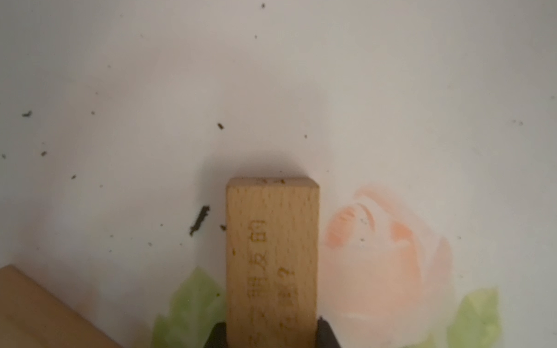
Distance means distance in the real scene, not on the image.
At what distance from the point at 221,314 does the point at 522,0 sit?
12.7 cm

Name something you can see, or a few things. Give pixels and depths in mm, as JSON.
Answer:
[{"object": "pale wood block", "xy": [273, 243], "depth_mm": 79}]

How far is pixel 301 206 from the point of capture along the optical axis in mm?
79

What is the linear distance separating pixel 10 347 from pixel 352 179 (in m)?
0.103

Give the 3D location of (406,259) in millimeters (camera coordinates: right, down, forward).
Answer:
(40, 25, 99)

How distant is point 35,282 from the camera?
0.312 ft

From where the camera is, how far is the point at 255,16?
0.292 ft

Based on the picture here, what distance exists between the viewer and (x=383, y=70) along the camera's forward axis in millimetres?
92

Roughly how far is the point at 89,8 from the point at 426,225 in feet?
0.385

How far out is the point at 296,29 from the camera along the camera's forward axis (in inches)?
3.54

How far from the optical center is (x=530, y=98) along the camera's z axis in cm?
9.5

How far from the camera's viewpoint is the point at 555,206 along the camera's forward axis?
0.325 ft

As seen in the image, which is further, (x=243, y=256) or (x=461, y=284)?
(x=461, y=284)

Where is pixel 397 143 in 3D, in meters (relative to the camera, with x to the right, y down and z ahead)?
(0.036, -0.009, 0.095)

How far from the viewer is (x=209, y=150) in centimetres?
9.3

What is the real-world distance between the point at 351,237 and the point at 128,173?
0.071 meters
